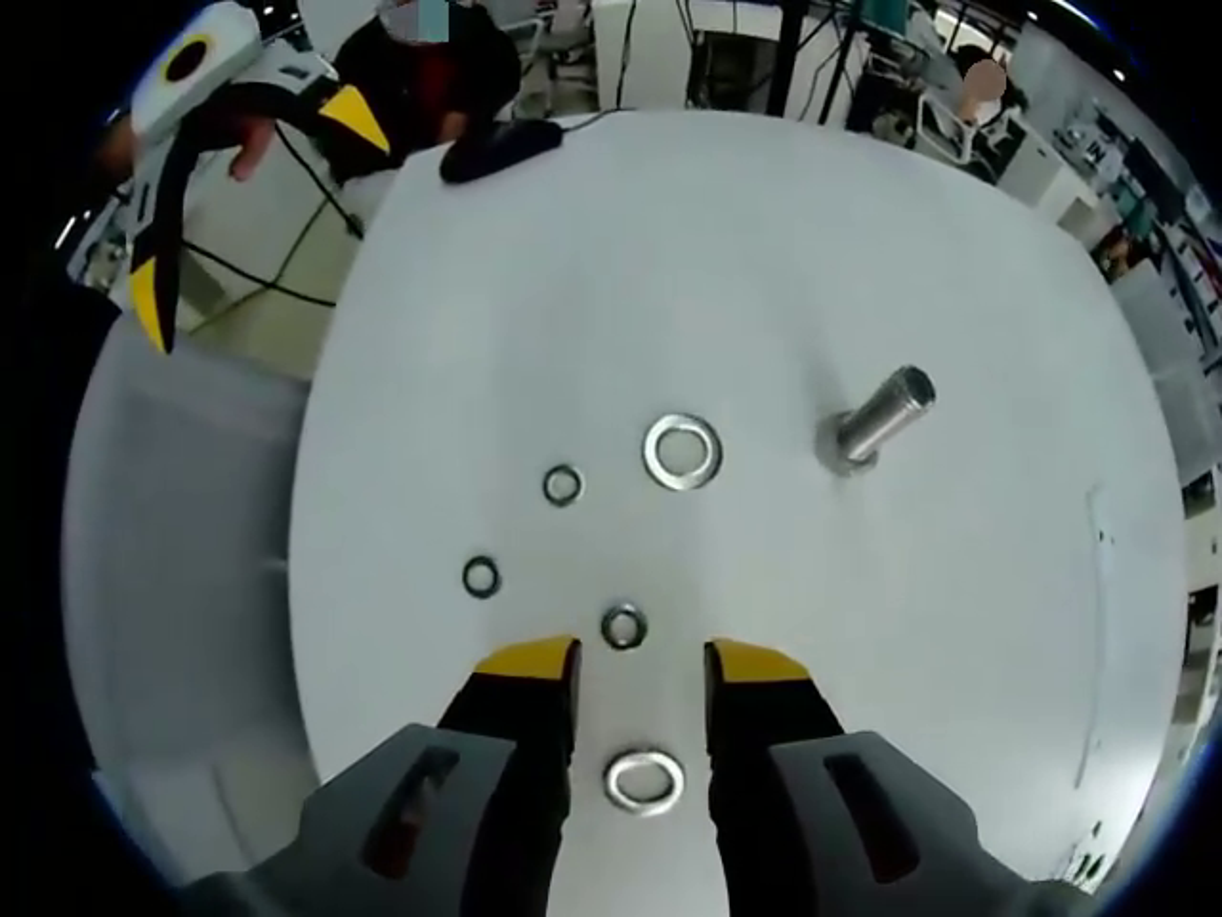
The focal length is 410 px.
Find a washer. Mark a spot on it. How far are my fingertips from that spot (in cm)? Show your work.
Where the fingertips would meet: at (637, 653), depth ~ 12.5 cm
Washer: at (676, 421), depth ~ 18.4 cm
Ahead = object depth - fingertip depth = 18.4 - 12.5 = 5.9 cm
Right of the fingertips ~ 1.9 cm
Down from the fingertips ~ -8.3 cm
Total distance = sqrt(ahead**2 + right**2 + down**2) = sqrt(5.9**2 + 1.9**2 + (-8.3)**2) = 10.4 cm
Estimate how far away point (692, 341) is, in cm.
19.8
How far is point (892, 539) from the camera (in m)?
0.16
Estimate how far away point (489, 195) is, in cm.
24.6
